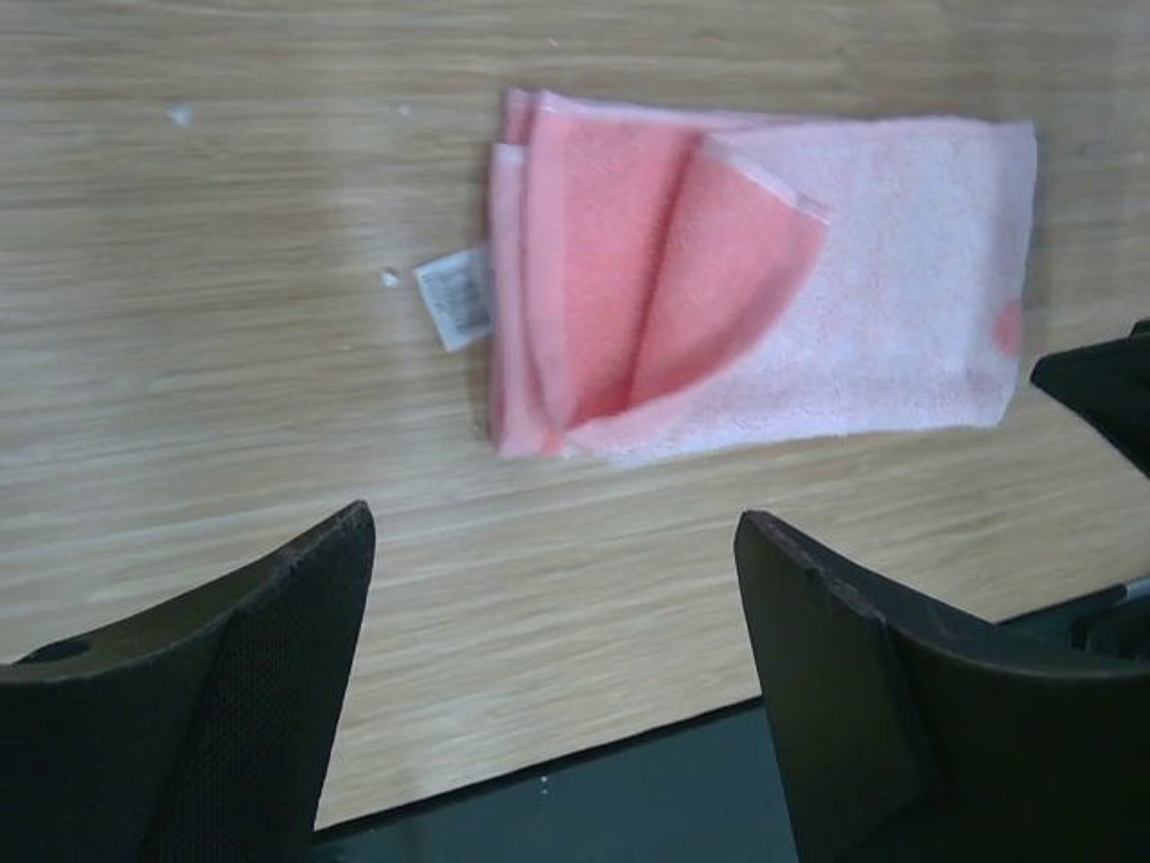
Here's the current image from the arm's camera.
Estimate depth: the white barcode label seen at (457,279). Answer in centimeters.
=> 24.7 cm
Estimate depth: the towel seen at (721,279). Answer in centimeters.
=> 25.2 cm
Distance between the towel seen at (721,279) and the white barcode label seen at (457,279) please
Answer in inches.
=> 3.7 in
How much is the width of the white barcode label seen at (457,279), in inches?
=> 0.9 in
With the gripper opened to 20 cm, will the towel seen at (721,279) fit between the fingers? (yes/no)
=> Yes
